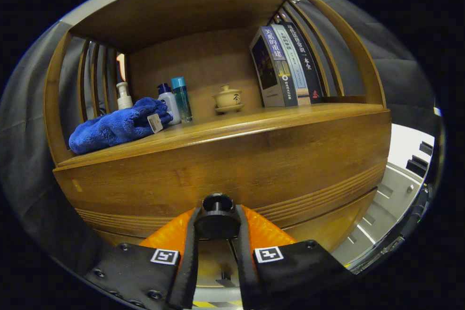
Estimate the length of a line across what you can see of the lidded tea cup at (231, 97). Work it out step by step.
True size ≈ 7.4 cm
Opposite edges: (215, 101), (241, 96)
Apparent size = √((241 − 215)² + (101 − 96)²) = 26 px
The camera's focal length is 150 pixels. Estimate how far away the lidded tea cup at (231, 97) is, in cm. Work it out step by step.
Depth = focal length × true size ÷ apparent size = 150 × 7.4 ÷ 26 = 42.7 cm
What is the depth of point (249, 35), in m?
0.413
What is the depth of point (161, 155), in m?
0.139
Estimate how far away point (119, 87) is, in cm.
37.2
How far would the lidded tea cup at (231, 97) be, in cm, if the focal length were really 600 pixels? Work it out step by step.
Depth = focal length × true size ÷ apparent size = 600 × 7.4 ÷ 26 = 170.8 cm
